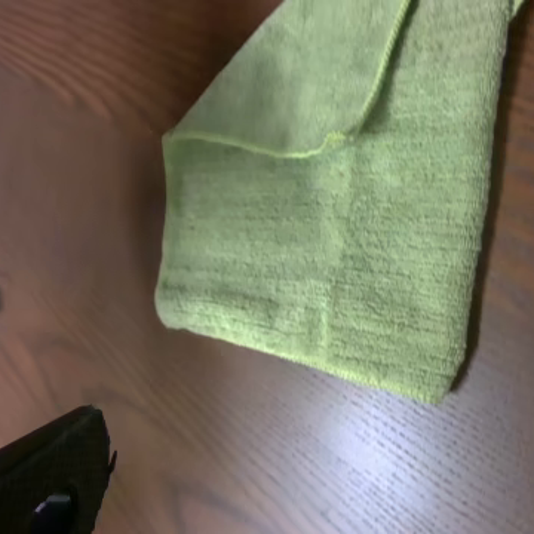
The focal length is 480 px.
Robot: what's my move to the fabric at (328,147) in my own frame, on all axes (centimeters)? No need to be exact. left by 0 cm / up by 2 cm / forward by 18 cm
